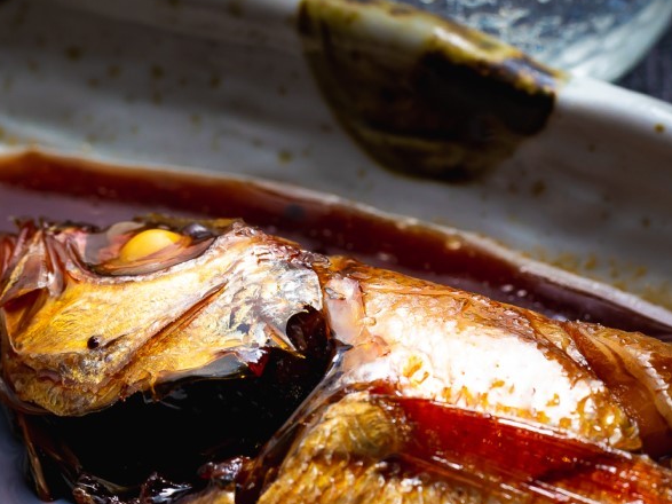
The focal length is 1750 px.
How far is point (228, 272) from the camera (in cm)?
31.1
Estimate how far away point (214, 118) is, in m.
0.41
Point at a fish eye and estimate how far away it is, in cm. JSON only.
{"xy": [143, 249], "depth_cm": 32.4}
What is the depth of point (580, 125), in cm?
37.2
